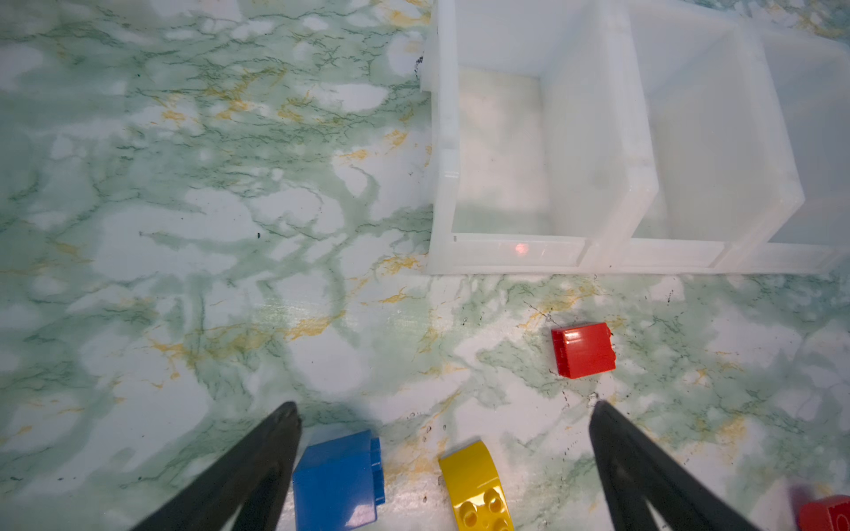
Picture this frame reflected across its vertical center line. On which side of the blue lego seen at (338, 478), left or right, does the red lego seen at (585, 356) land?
left
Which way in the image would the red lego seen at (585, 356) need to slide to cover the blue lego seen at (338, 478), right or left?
left
